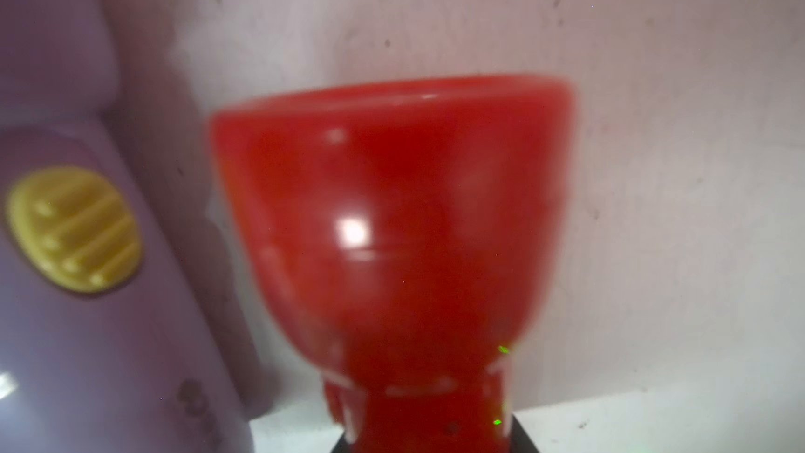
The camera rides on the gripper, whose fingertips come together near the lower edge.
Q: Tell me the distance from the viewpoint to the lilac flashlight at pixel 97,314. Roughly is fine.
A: ~0.05 m.
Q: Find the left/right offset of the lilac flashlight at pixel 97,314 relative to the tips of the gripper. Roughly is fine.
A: 0.05 m left.
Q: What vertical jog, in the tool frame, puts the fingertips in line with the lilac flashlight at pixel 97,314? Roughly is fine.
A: 0.06 m up.
